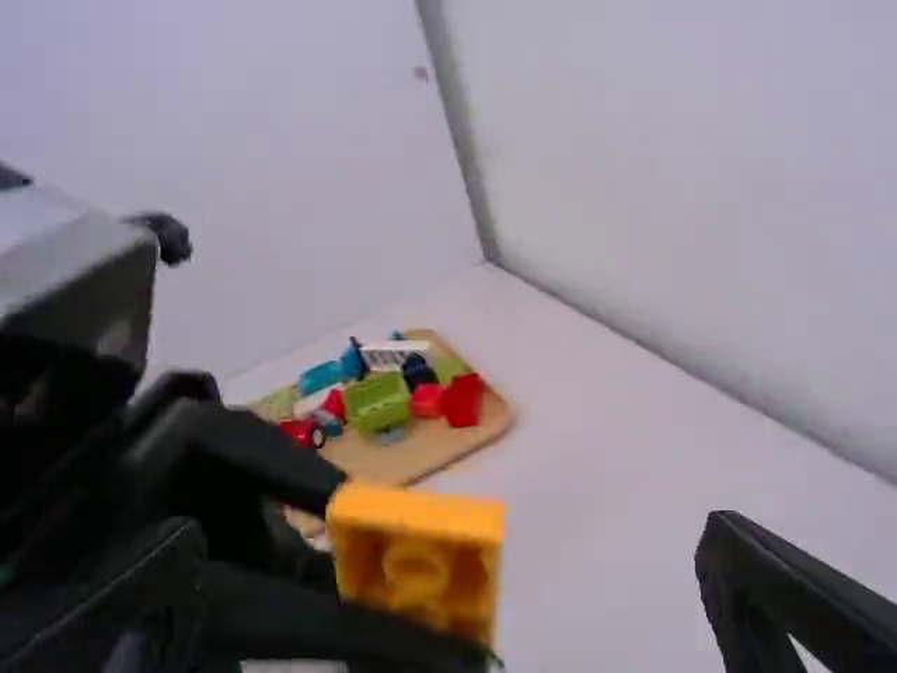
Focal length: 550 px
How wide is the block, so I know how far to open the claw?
Roughly 3.3 cm.
